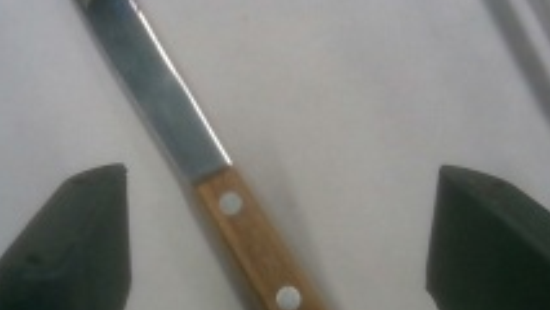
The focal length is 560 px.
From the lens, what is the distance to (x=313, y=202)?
15.7cm

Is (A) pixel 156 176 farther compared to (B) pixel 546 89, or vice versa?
(B) pixel 546 89

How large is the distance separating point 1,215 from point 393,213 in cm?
10.7

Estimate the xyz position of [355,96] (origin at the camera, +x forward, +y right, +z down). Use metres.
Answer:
(0.166, 0.023, -0.017)

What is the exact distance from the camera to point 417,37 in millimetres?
173

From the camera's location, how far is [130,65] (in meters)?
0.16

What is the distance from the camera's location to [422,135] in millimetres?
165

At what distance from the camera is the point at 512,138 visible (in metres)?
0.17

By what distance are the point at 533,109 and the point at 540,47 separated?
0.067 feet

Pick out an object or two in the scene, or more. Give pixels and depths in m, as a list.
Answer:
- knife [200, 158]: 0.154 m

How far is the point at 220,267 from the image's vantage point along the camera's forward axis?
150mm

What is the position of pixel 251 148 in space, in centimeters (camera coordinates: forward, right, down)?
(15.8, -0.7, -0.2)

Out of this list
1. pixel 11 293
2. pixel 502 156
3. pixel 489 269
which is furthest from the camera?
pixel 502 156

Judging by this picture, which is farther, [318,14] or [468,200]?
[318,14]

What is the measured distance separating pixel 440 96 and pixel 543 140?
3.2cm

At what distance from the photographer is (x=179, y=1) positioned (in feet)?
0.55

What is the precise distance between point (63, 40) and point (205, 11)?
0.139 ft

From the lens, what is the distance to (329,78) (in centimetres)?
16.6
